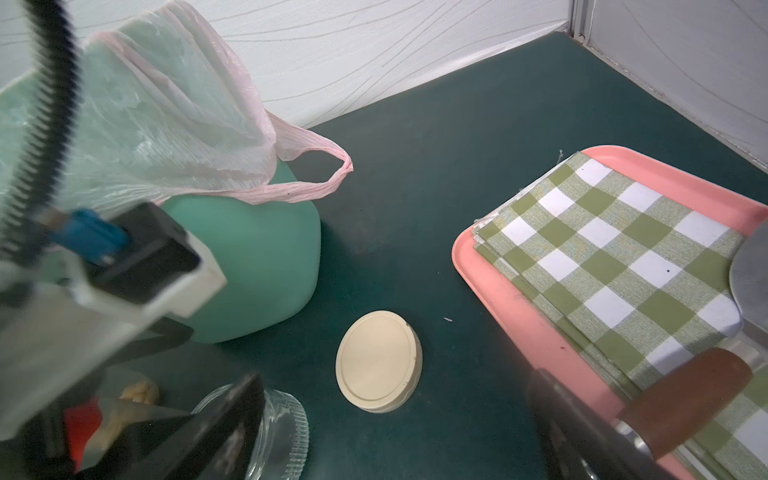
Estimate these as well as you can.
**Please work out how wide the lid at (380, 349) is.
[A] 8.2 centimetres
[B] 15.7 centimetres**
A

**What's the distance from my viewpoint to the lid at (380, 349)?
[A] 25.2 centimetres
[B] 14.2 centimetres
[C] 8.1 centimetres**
A

